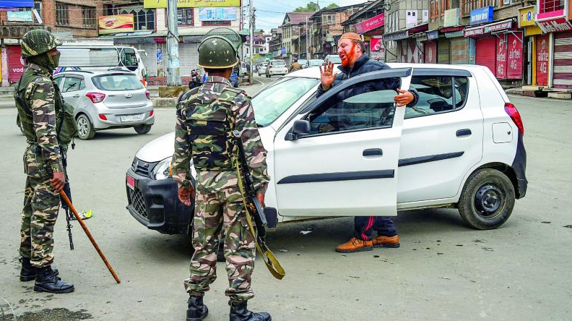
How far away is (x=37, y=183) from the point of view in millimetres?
4814

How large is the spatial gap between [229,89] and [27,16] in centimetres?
4763

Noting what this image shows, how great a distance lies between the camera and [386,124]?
5.78 metres

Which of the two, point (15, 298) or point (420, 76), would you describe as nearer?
point (15, 298)

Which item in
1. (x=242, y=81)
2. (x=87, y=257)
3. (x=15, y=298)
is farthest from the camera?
(x=242, y=81)

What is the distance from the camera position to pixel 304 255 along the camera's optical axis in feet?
19.2

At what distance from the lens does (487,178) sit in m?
6.47

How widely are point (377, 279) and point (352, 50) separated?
7.17ft

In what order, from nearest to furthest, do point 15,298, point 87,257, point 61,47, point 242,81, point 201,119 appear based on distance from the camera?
point 201,119
point 15,298
point 87,257
point 61,47
point 242,81

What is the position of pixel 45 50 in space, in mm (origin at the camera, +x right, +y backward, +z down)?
(-1763, -4826, -803)

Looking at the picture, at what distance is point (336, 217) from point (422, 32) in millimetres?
48212

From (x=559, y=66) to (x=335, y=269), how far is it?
1081 inches

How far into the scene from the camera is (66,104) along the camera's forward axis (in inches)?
202

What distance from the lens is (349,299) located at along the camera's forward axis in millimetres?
4672

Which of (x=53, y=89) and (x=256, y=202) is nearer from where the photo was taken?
(x=256, y=202)

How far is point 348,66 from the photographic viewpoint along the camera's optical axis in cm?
618

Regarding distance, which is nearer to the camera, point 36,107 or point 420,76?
point 36,107

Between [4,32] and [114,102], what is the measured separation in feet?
116

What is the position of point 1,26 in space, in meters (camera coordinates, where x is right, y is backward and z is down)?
(-19.98, -46.10, -9.40)

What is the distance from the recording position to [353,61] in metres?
6.14

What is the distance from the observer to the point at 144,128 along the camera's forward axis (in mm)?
16074

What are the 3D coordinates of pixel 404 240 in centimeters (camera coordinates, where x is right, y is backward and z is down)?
(114, -634, 77)

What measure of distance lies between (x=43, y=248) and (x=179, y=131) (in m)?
1.54
